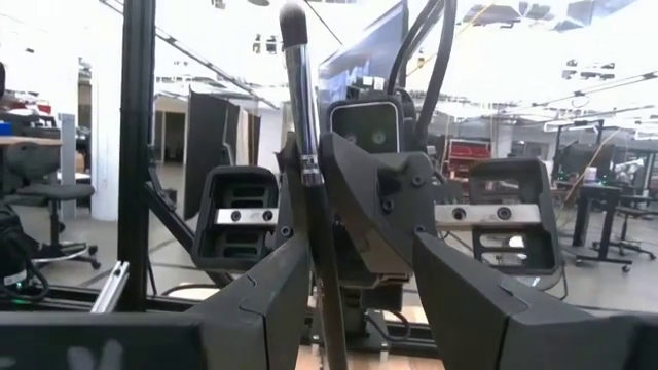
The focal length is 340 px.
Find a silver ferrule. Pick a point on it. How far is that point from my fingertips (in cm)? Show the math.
Where the fingertips would meet: pixel (362, 243), depth ≈ 10.9 cm
Silver ferrule: pixel (298, 65), depth ≈ 9.0 cm
Forward = object depth - fingertip depth = 9.0 - 10.9 = -1.9 cm
Right of the fingertips ≈ -1.9 cm
Down from the fingertips ≈ -5.1 cm
Total distance = sqrt(forward^2 + right^2 + down^2) = sqrt((-1.9)^2 + (-1.9)^2 + (-5.1)^2) = 5.8 cm
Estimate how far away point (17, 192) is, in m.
2.704
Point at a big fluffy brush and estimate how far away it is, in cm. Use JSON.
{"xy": [291, 41], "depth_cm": 8.9}
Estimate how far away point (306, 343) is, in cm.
52.7
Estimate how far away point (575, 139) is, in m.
4.267
